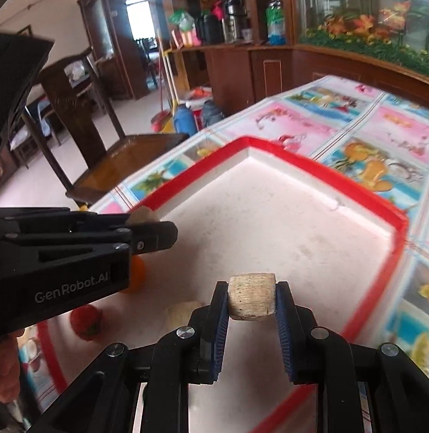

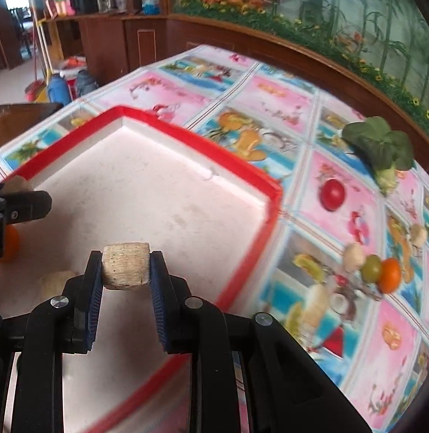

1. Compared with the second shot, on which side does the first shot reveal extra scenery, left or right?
left
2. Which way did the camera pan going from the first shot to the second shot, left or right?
right
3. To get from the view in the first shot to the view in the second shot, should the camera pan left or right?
right
